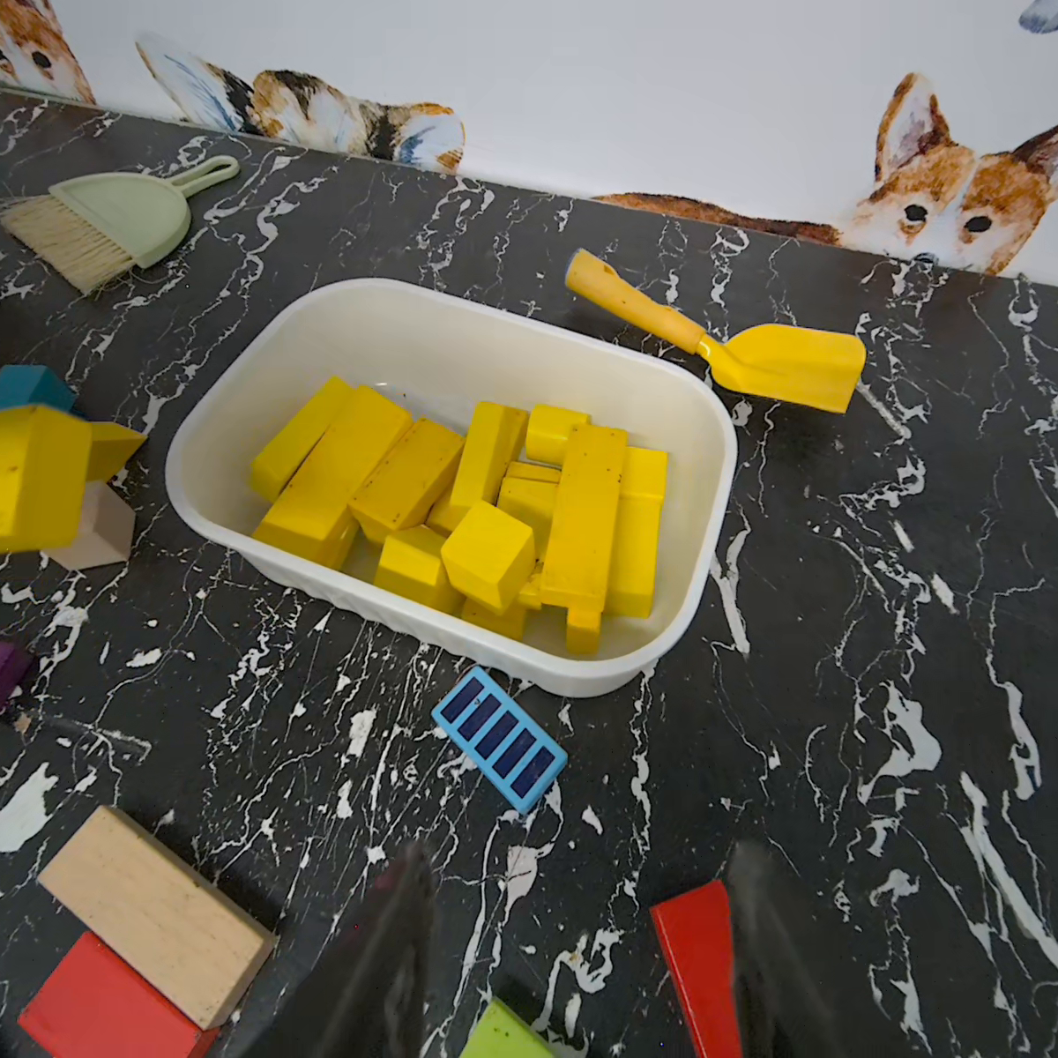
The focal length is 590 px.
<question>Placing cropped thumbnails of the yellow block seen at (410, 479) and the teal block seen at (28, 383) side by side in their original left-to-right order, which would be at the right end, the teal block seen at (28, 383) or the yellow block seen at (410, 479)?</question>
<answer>the yellow block</answer>
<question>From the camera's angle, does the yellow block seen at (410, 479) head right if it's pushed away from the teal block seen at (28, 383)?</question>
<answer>yes</answer>
